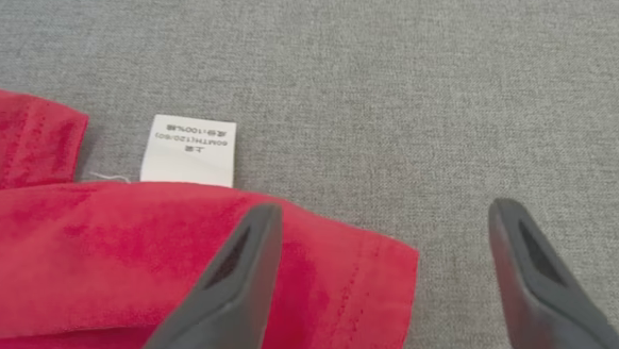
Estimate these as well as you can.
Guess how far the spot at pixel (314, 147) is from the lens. Approx. 18.9 centimeters.
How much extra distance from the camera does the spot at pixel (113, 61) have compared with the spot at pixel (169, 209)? Approx. 6.6 centimeters.
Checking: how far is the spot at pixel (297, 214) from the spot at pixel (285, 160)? Approx. 3.2 centimeters.
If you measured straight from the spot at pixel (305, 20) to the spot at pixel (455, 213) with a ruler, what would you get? Approx. 10.6 centimeters.
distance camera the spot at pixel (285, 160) Approx. 18.7 centimeters.
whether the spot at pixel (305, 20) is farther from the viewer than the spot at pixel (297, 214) Yes.
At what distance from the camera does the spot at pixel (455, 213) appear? Approx. 17.1 centimeters.
